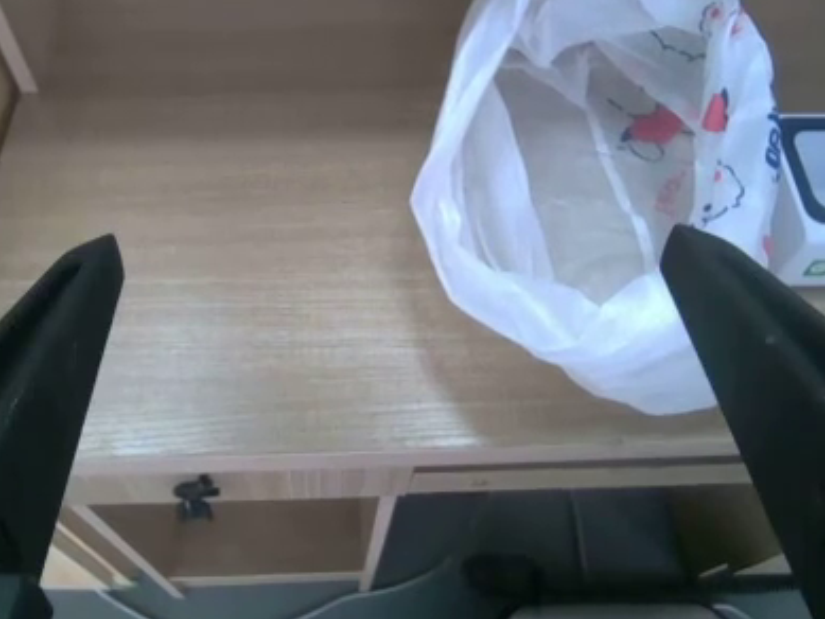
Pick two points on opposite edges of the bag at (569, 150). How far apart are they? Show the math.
Physical size: about 21.8 cm
Edges: (442, 106), (773, 222)
Apparent size = sqrt((773 - 442)^2 + (222 - 106)^2) = 351 px
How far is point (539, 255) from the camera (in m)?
0.486
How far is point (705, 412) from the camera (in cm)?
44.7
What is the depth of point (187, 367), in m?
0.453
